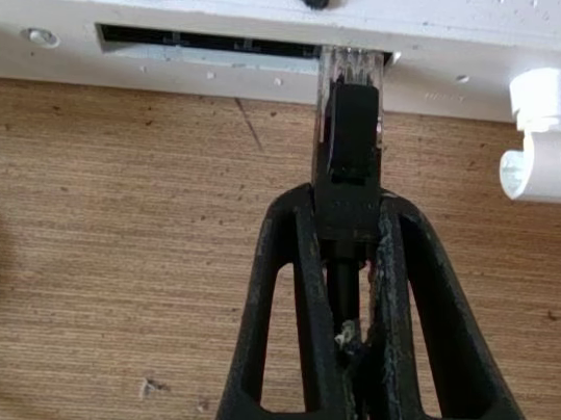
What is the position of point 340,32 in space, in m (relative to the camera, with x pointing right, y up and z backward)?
(0.011, 0.032, -0.123)

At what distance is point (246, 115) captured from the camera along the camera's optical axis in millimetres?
153

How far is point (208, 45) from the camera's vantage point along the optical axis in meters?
0.135

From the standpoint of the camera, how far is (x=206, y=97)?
0.153 m

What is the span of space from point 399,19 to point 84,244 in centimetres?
7.7

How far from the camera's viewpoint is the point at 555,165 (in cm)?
12.8

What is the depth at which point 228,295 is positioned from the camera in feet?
0.464

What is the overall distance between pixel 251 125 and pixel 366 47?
0.035 m

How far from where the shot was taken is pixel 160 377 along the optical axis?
5.32 inches

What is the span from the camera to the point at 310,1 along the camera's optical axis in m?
0.120

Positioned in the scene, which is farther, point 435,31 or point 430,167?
point 430,167

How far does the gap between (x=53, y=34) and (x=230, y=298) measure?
6.3 centimetres

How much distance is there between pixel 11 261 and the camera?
13.9cm

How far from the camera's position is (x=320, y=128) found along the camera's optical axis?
12.6cm

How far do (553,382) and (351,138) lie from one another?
0.236ft

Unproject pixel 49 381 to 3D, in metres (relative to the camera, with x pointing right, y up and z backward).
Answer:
(-0.046, -0.034, -0.133)

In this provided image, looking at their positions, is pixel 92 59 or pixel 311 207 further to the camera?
pixel 92 59

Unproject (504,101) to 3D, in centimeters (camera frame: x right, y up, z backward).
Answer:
(4.8, 2.3, -14.6)
